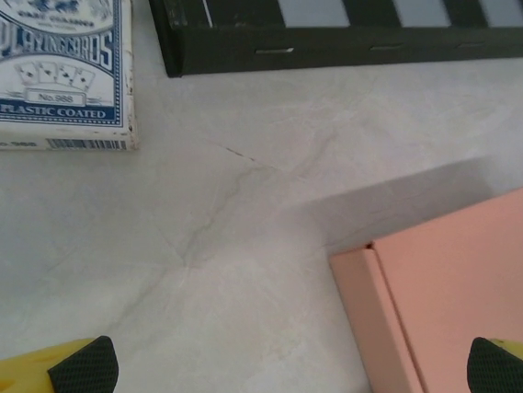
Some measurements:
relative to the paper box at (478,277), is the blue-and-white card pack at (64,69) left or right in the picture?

left

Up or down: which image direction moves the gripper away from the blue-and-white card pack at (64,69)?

down

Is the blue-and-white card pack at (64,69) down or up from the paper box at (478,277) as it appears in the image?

up

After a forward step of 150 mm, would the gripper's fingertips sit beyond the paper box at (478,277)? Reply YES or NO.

YES

